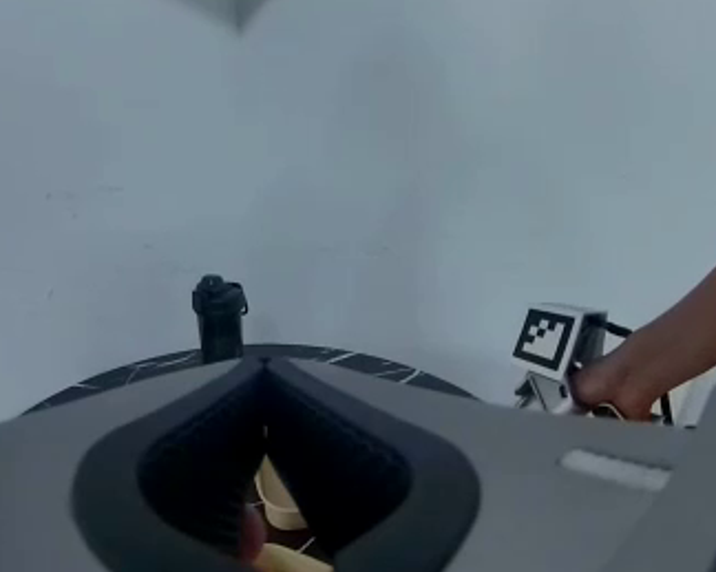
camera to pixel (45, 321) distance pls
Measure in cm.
Roughly 42.7 cm.
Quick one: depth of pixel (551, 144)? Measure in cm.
Roughly 70.0 cm.
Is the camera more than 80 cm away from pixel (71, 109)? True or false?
False.
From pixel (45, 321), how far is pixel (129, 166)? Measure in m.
Roughly 0.349 m.
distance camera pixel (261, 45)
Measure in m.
Roughly 0.791 m.
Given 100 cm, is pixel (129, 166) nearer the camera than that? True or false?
True.
